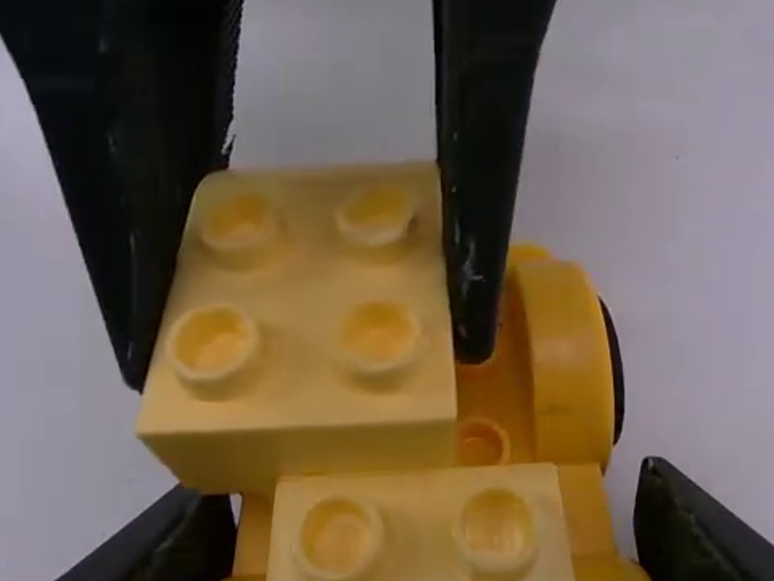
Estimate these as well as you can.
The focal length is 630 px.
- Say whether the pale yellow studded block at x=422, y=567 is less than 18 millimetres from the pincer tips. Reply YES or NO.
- NO
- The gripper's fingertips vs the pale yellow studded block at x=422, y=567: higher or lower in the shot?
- higher
